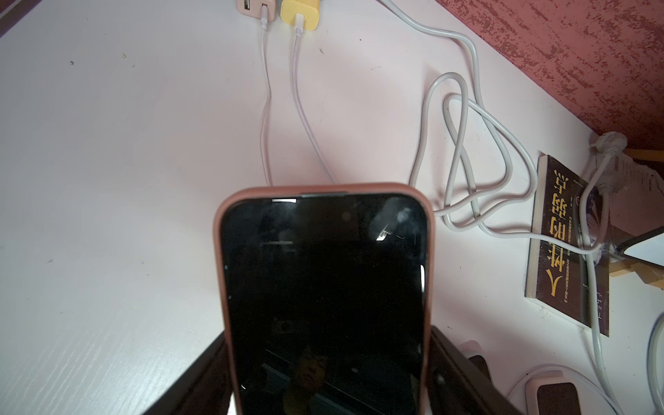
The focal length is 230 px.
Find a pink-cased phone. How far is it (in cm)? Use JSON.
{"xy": [323, 287], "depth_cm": 8.0}
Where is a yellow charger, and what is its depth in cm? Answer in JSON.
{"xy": [298, 14], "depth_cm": 26.1}
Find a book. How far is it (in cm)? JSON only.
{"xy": [555, 268], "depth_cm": 31.5}
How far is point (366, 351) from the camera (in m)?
0.083
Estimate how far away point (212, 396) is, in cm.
7.5
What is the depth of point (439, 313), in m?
0.264
